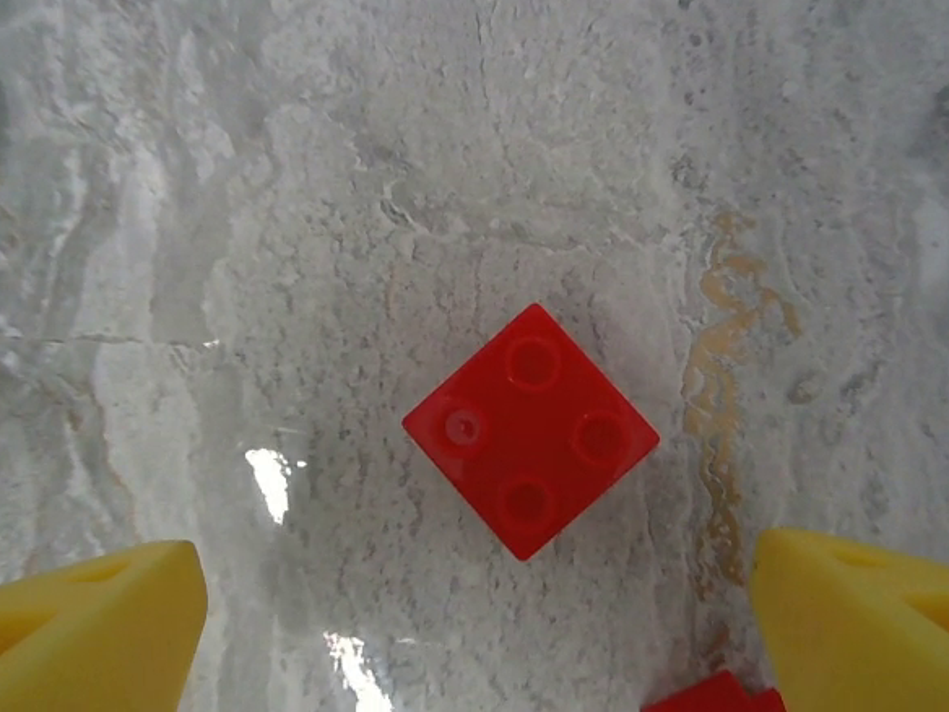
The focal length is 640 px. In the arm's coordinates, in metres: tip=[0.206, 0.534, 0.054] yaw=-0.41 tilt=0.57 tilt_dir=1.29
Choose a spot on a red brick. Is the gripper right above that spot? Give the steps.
Red brick: at (532, 428)
Going straight down, the gripper lands at: (481, 544)
Error right in the picture ≈ 0.009 m
Error up in the picture ≈ 0.019 m
Picture right, in the arm's axes = (cos(yaw), sin(yaw)) = (cos(-0.41), sin(-0.41)) = (0.917, -0.399)
Picture up, in the arm's axes = (-sin(yaw), cos(yaw)) = (0.399, 0.917)
Move = error right × picture right + error up × picture up = 0.009 × (0.917, -0.399) + 0.019 × (0.399, 0.917) = (0.016, 0.014) m
Goal = tip + move = (0.206, 0.534) + (0.016, 0.014) = (0.222, 0.548) m
Distance to move = √(0.016² + 0.014²) = 0.021 m
Lined up (within 0.02 m)? 0.021 ≥ 0.02, so no
